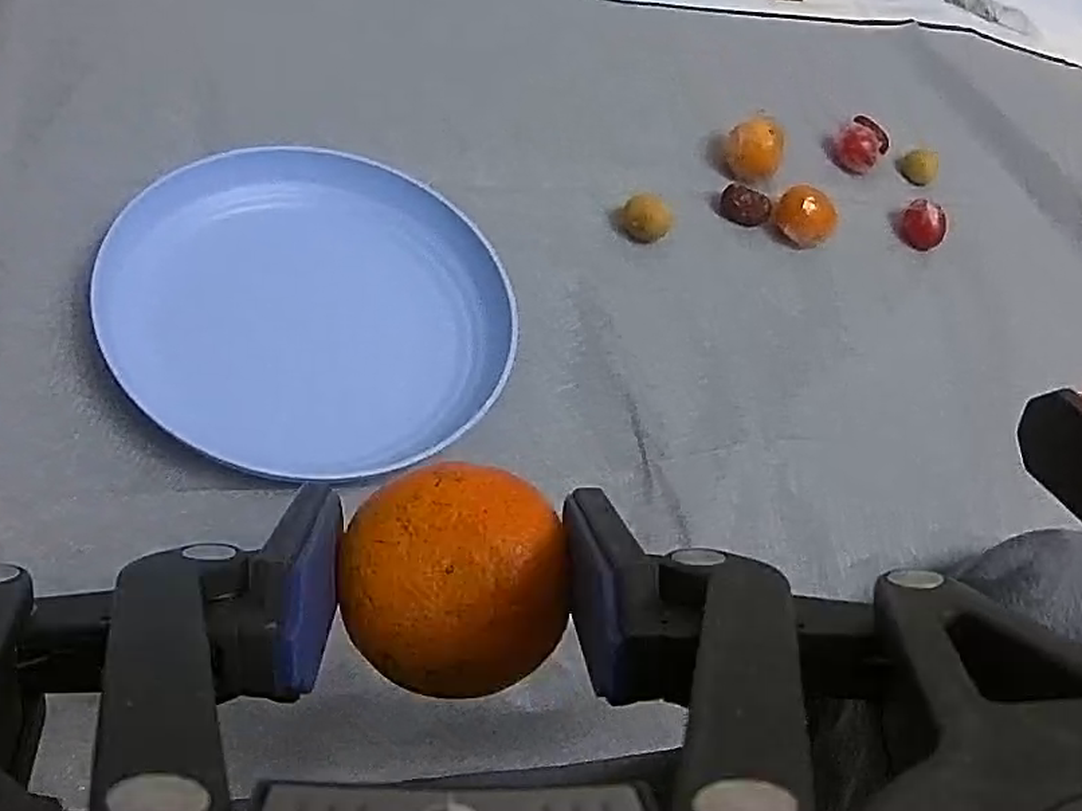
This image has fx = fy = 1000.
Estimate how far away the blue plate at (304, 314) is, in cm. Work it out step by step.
Actual span: about 20.0 cm
Opposite edges: (91, 314), (514, 314)
Span in pixels = 514 - 91 = 423 px
Depth = focal length * actual span / span in pixels = 1000 * 20.0 / 423 = 47.3 cm
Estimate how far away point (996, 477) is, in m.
0.496
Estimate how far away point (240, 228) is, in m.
0.498
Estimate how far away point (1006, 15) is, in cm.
86.8
